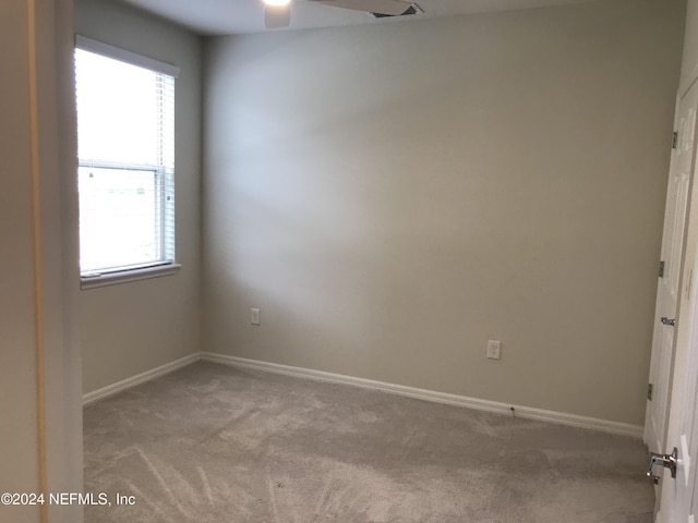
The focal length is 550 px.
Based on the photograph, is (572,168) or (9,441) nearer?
(9,441)

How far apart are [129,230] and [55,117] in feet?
10.7

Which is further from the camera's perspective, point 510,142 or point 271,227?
point 271,227

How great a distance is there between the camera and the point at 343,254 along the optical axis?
393 centimetres

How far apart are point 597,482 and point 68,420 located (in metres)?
2.68

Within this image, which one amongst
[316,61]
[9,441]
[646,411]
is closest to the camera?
[9,441]

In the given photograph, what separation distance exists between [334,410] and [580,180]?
208 cm

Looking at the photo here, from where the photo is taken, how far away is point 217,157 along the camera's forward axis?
4285 mm

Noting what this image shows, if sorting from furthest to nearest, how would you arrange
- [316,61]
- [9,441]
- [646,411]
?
[316,61]
[646,411]
[9,441]

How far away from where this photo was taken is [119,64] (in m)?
3.56

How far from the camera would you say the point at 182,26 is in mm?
3979

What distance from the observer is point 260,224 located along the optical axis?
13.7ft

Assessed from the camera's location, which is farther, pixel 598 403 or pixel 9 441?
pixel 598 403

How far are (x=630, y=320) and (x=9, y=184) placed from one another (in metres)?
3.35

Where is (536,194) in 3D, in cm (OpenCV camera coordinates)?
(115, -41, 337)

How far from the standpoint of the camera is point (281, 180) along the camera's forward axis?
4.07m

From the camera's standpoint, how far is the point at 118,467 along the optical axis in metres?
2.71

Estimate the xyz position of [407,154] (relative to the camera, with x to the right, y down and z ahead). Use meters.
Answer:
(0.39, -0.72, 3.66)

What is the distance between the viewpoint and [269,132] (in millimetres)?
4066

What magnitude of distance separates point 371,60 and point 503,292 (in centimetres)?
178

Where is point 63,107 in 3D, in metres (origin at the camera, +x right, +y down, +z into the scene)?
(-0.39, -0.21, 0.74)

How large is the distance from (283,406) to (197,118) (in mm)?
2312

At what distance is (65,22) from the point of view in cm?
74
